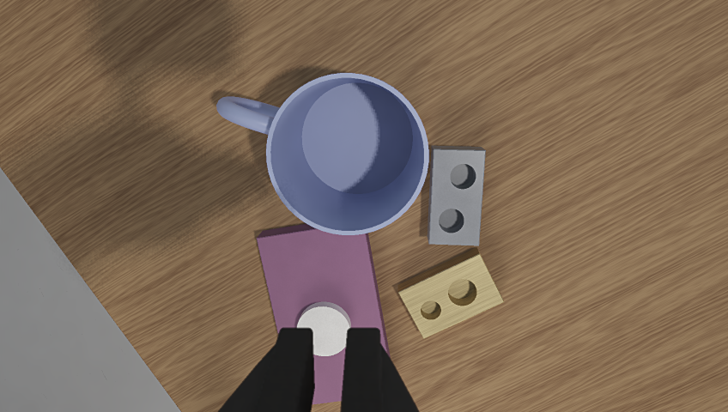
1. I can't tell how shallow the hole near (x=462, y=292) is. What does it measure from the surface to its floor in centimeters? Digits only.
1.3
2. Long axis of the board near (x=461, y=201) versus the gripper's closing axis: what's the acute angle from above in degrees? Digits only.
89
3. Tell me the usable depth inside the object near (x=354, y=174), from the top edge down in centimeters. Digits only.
8.0
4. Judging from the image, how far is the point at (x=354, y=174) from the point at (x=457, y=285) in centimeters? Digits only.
10.7
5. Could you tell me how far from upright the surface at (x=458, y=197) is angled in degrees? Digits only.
90
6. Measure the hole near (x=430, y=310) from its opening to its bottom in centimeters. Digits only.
1.0
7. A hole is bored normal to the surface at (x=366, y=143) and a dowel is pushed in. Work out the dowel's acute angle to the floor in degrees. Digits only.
90
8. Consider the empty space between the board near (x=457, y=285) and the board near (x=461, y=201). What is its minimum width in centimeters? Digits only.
0.7
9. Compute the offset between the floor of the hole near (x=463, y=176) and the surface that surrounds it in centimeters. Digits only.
1.2
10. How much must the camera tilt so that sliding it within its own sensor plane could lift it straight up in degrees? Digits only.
76
